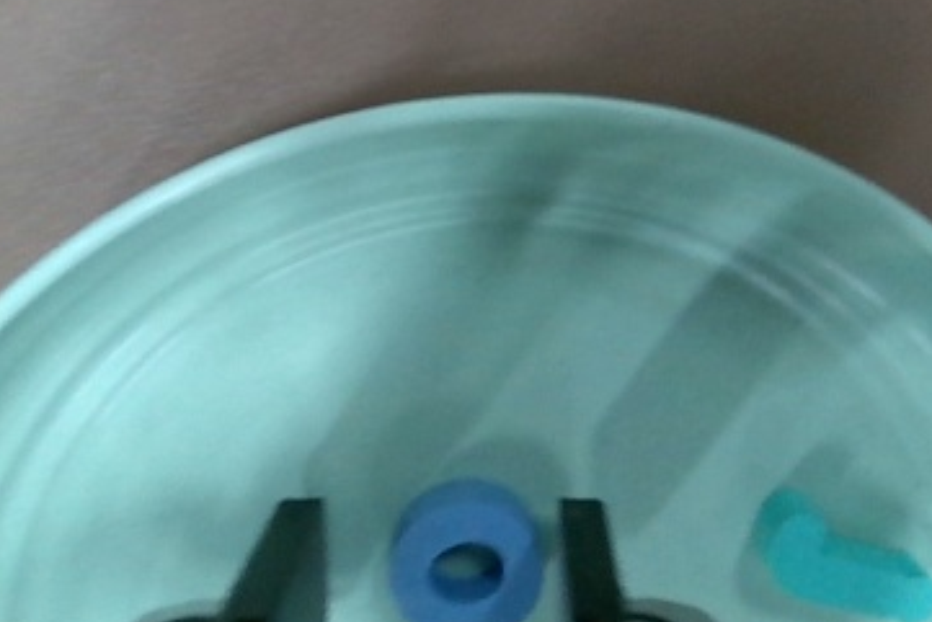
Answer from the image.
tool tip to the pale mint-green plate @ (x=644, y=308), distance please
In cm, please. Tell me briefly.

roughly 5.3 centimetres

